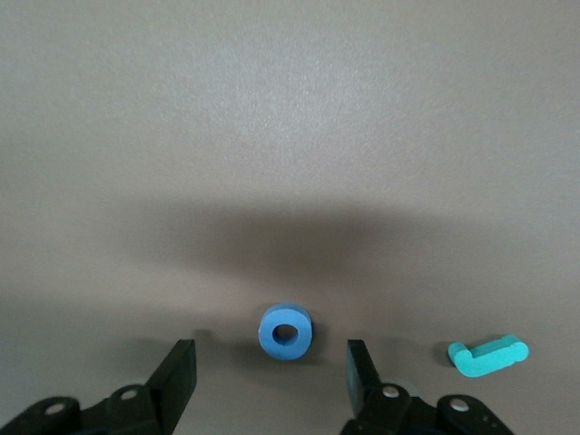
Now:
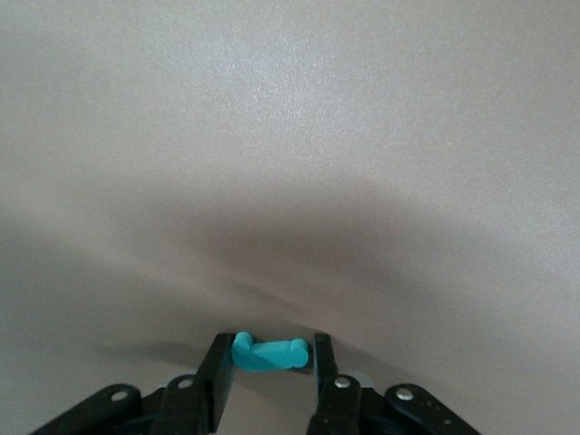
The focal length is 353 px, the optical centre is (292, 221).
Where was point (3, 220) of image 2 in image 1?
[229, 283]
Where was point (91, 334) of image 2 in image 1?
[321, 371]
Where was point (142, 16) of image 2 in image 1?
[333, 75]
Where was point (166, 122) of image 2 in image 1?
[367, 163]
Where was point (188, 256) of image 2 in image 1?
[403, 280]
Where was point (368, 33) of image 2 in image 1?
[541, 44]
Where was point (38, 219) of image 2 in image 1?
[260, 276]
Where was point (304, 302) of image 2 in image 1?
[516, 299]
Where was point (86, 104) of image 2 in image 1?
[292, 163]
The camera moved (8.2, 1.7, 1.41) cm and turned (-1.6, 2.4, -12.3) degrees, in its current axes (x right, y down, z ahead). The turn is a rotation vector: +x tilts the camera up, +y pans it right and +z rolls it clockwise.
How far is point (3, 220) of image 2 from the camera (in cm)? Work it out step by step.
Match in image 1: (229, 283)
Lens distortion: small
With the camera's turn undone = (229, 283) rotated by (1.6, -2.4, 12.3) degrees = (203, 257)
Shift in x = 203 - 3 = 200 px
Pixels from centre = 203 - 292 = -89 px
Depth = (focal length * move right - pixels from centre * move ahead) / shift = (353 * 8.2 - (-89) * 1.41) / 200 = (2894.6 - (-125.49)) / 200 = 3020.09 / 200 = 15.1 cm
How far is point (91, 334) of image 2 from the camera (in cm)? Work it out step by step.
Match in image 1: (321, 371)
Lens distortion: small
With the camera's turn undone = (321, 371) rotated by (1.6, -2.4, 12.3) degrees = (275, 361)
Shift in x = 275 - 91 = 184 px
Pixels from centre = 275 - 292 = -17 px
Depth = (focal length * move right - pixels from centre * move ahead) / shift = (353 * 8.2 - (-17) * 1.41) / 184 = (2894.6 - (-23.97)) / 184 = 2918.57 / 184 = 15.9 cm
